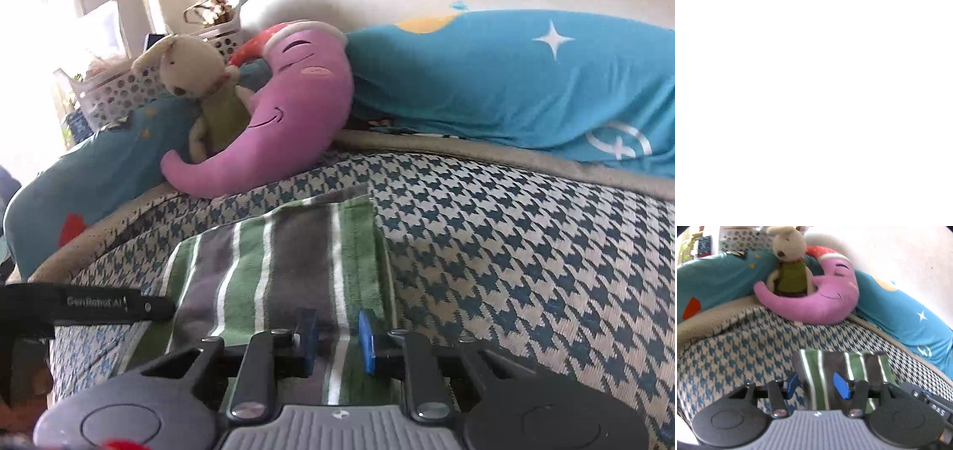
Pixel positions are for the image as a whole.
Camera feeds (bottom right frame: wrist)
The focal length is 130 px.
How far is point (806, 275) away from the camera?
1.176ft

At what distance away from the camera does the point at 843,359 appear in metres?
0.222

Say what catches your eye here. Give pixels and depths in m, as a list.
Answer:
- houndstooth bed cover (736,353): 0.200 m
- beige rabbit toy (789,260): 0.316 m
- purple moon-shaped plush (815,301): 0.303 m

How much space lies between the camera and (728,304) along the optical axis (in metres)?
0.249

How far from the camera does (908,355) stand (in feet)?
1.211

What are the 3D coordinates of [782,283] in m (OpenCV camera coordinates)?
(-0.112, -0.195, 0.369)

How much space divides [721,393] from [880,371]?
0.282m

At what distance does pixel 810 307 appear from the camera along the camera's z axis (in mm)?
299

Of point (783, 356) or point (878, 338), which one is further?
point (878, 338)

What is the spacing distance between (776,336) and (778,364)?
0.198 ft

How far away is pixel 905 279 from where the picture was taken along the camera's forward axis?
0.390 m

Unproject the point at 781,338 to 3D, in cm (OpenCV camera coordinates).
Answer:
(-7.4, -1.4, 25.2)

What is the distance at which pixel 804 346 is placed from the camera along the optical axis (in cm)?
27.1

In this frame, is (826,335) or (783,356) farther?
(826,335)

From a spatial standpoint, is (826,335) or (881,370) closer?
(881,370)

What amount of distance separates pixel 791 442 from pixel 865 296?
481 mm

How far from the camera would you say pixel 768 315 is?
0.303m

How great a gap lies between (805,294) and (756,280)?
16.1 centimetres
